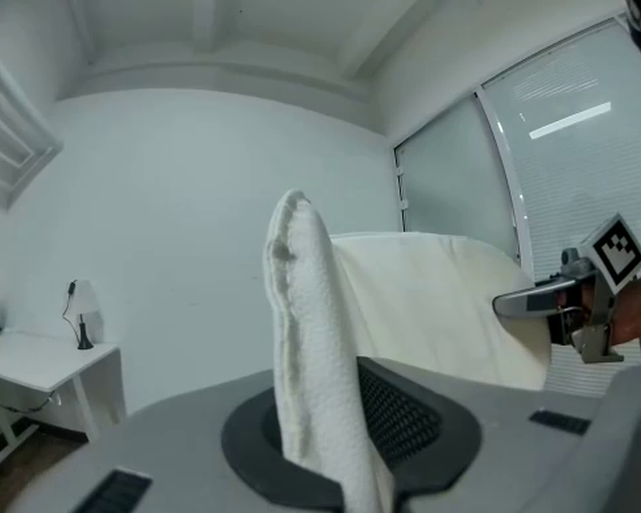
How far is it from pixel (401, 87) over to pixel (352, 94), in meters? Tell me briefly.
Between pixel (401, 87) and pixel (352, 94), the distance is 0.623 m.

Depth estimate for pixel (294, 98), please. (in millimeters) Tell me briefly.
In this image, the depth of pixel (294, 98) is roughly 1747 mm.

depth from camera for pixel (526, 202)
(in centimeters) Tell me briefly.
The camera is separated from pixel (526, 202) by 78.2 cm.

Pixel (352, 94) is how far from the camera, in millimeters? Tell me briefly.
Pixel (352, 94) sits 2012 mm from the camera.

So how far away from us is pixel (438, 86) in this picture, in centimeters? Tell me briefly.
Pixel (438, 86) appears at a camera distance of 124.3 cm.

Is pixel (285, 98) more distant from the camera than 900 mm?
yes

